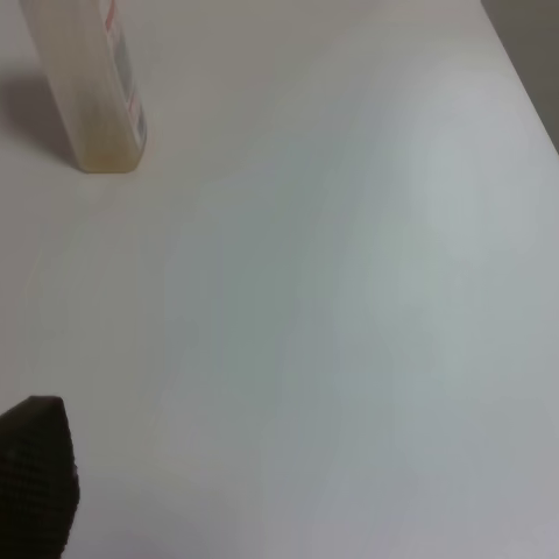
offset from gripper axis to the bottle: 0.158 meters to the left and 0.022 meters up
tool tip to the bottle along axis: 0.341 meters
